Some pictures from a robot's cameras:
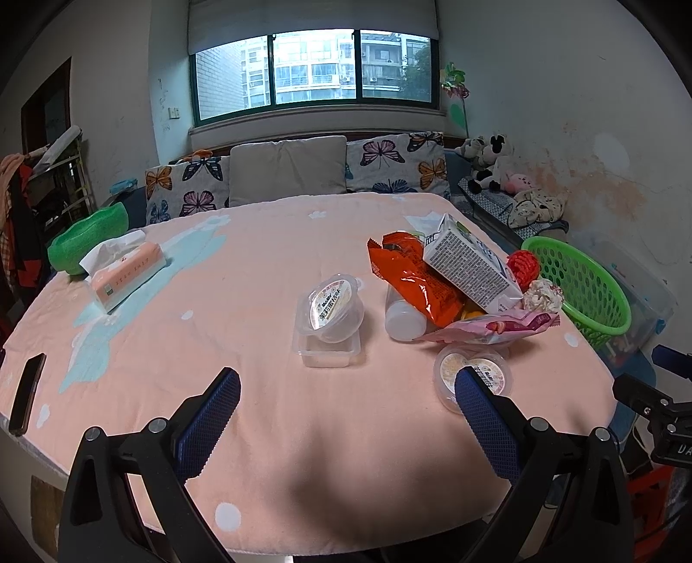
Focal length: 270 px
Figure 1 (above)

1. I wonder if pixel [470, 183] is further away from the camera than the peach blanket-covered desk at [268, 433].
yes
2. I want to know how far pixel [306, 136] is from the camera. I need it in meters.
1.643 m
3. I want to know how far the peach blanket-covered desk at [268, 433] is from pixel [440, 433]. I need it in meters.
0.137 m
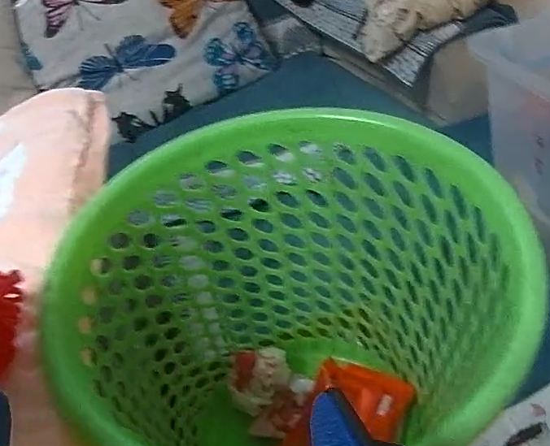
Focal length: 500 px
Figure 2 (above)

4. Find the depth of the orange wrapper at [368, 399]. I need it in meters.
0.385 m
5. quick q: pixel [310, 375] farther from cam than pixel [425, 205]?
yes
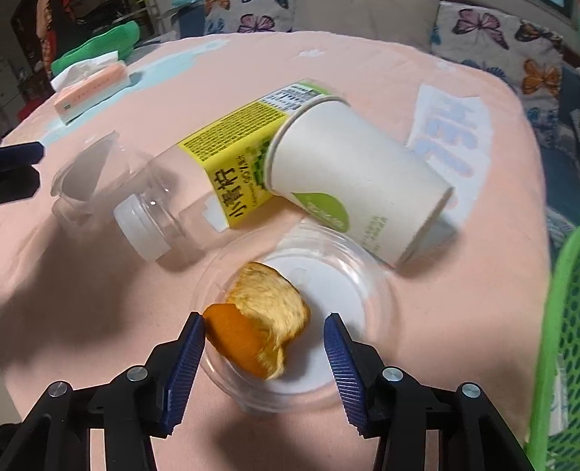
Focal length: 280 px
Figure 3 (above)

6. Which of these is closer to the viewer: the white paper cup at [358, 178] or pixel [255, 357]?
pixel [255, 357]
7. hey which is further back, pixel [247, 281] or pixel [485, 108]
pixel [485, 108]
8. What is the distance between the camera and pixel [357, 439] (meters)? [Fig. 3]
0.098 m
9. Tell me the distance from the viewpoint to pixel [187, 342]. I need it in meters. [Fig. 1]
0.270 m
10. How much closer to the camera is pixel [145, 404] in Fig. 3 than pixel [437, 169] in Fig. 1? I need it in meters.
1.166 m
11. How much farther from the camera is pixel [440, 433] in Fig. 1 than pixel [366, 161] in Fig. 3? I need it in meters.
0.060 m
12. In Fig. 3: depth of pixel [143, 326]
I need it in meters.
0.138 m
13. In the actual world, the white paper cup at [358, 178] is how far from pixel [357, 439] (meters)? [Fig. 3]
0.119 m
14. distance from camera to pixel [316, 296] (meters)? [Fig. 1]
0.261 m
